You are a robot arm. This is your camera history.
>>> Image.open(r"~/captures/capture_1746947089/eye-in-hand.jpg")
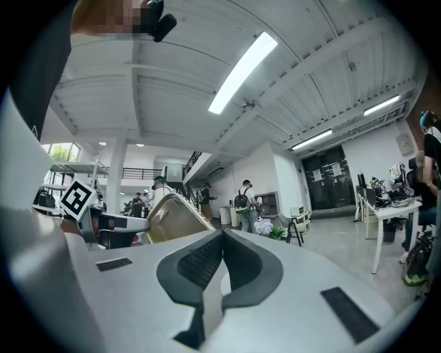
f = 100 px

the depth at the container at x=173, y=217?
0.21 meters
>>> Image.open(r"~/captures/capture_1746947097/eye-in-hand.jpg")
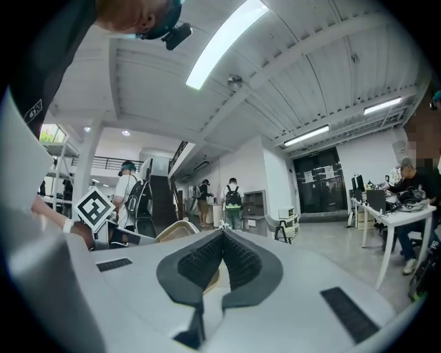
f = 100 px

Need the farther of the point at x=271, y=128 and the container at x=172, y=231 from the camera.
the point at x=271, y=128
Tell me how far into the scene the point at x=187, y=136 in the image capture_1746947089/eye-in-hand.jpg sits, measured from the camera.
2.75 meters
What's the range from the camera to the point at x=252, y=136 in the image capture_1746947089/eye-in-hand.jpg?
2.97 meters
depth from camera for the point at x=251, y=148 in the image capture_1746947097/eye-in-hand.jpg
3.01 meters
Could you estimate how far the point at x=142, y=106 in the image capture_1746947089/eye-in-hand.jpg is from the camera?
1.54 meters
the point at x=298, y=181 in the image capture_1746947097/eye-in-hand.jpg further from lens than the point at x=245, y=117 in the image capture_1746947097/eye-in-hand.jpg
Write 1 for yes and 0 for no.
1
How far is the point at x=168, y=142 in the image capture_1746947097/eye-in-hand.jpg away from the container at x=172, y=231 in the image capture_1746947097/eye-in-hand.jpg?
6.33 meters
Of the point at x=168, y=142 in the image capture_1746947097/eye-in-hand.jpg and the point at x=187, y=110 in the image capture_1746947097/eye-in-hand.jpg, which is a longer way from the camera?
the point at x=168, y=142 in the image capture_1746947097/eye-in-hand.jpg
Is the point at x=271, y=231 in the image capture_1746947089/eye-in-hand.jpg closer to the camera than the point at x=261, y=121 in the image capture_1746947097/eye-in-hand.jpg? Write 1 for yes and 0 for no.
1
